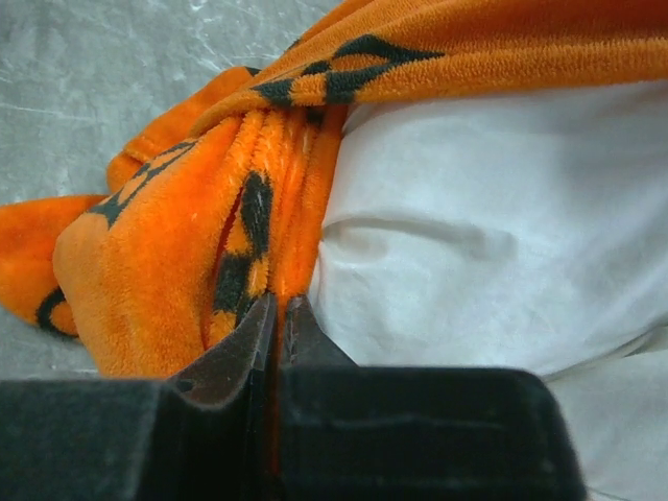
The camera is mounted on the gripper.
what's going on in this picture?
an orange and black item is bunched up around something soft and white on a grey surface, with dark gripper fingers at the bottom.
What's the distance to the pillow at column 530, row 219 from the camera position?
Approximately 12.5 centimeters
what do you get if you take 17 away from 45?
28
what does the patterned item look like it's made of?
it looks like a fuzzy, plush fabric.
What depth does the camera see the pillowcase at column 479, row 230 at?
Approximately 12.5 centimeters
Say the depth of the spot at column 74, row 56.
Approximately 26.0 centimeters
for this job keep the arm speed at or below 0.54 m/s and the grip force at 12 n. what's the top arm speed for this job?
the arm speed limit is 0.54 m/s.
